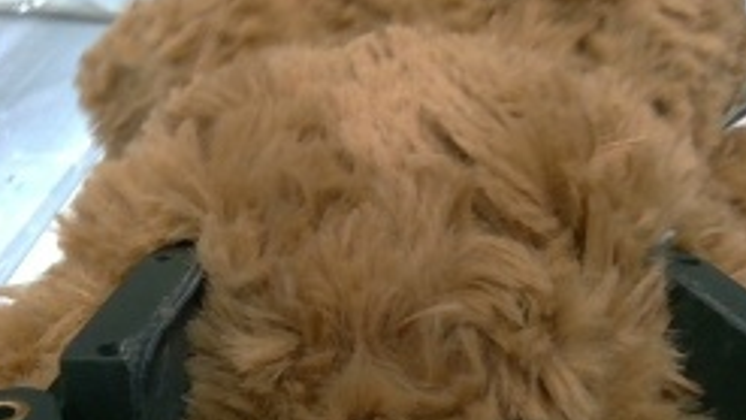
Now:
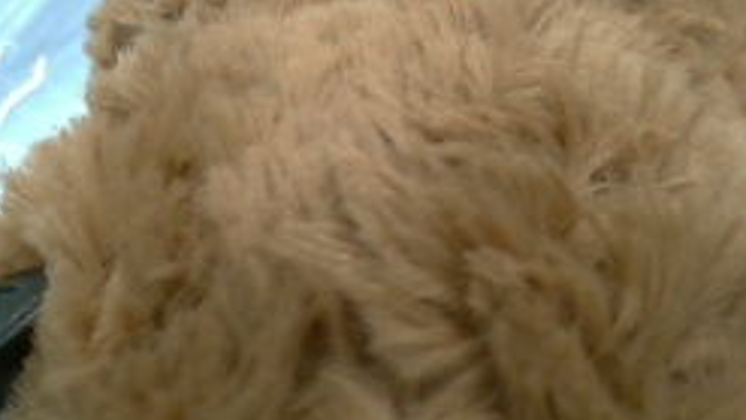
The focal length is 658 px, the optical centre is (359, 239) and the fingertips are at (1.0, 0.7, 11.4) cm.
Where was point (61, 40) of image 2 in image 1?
[21, 92]
